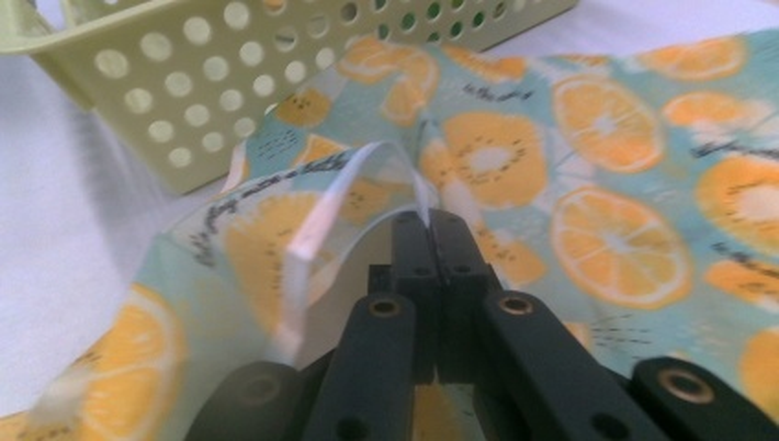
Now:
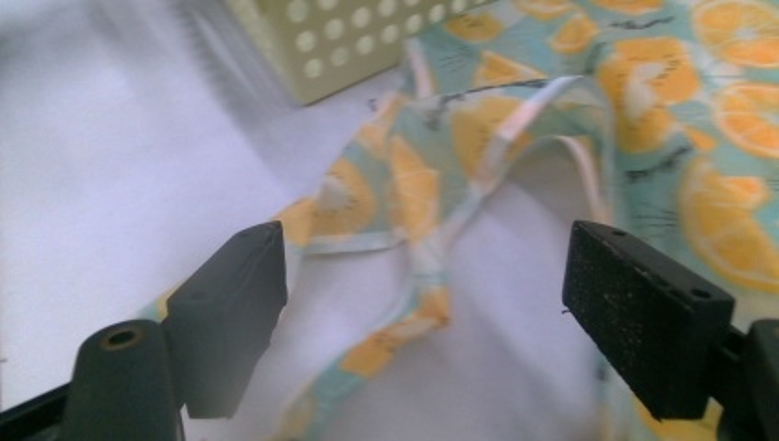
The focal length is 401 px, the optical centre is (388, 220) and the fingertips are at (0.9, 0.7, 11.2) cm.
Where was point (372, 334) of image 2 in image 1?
out of view
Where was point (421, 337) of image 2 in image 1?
out of view
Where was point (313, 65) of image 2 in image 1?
[178, 154]
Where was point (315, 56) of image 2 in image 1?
[178, 144]
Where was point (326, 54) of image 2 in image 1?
[193, 141]
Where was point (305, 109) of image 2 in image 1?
[181, 199]
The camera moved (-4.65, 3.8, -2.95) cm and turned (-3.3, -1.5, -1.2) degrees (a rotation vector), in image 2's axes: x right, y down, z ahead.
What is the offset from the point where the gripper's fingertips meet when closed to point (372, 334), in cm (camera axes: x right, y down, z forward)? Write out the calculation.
In image 1: out of view, so can't triangulate
Depth ~ 14.3 cm
Right of the camera = (x - centre x) * depth / focal length = (372 - 388) * 14.3 / 401 = -0.6 cm
Down from the camera = (y - centre y) * depth / focal length = (334 - 220) * 14.3 / 401 = 4.1 cm
From the fingertips = (right, down, depth) - fingertips = (-0.6, 4.1, 14.3) - (0.9, 0.7, 11.2) = (-1.5, 3.4, 3.1) cm
Between the fingers? no
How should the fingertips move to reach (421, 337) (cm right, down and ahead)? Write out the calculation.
In image 1: out of view, so can't triangulate
Depth ~ 14.2 cm
Right of the camera = (x - centre x) * depth / focal length = (421 - 388) * 14.2 / 401 = 1.2 cm
Down from the camera = (y - centre y) * depth / focal length = (337 - 220) * 14.2 / 401 = 4.1 cm
From the fingertips = (right, down, depth) - fingertips = (1.2, 4.1, 14.2) - (0.9, 0.7, 11.2) = (0.3, 3.4, 3.0) cm
Between the fingers? no
